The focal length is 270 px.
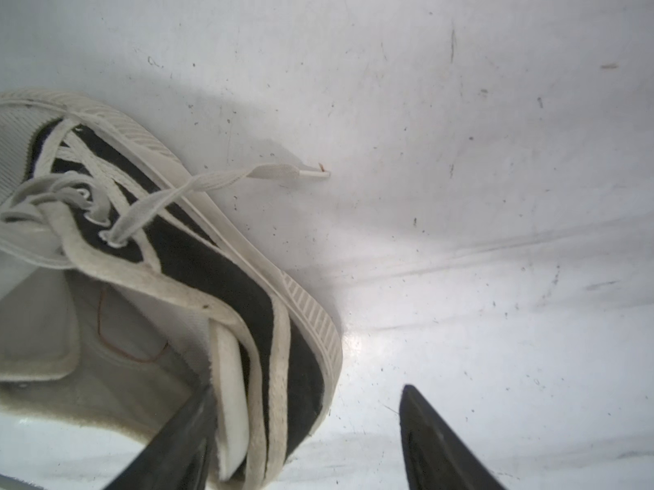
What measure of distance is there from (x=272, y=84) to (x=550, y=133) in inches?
5.92

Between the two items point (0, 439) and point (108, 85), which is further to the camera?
point (0, 439)

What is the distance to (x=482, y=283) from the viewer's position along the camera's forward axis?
16.7 centimetres

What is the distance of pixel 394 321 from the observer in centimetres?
17.5

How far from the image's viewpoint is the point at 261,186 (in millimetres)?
163

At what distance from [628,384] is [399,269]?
0.144 metres

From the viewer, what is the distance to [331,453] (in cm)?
19.6

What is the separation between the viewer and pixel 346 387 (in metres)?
0.185

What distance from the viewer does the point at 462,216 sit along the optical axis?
16.1 centimetres

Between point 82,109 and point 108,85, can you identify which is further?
point 108,85

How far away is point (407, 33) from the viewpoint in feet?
0.481

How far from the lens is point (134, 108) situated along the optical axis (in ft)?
0.520

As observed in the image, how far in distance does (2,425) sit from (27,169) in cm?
22.1

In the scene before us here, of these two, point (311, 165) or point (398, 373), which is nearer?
point (311, 165)

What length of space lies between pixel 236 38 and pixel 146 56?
5.5 centimetres

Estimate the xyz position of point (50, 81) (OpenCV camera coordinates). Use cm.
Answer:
(-17.2, -9.5, 15.8)

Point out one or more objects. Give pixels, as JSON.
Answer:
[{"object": "shoe", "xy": [198, 272]}, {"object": "insole", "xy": [118, 351]}]

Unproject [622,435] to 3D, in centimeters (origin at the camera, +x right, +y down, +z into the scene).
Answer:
(17.6, 10.6, 17.8)
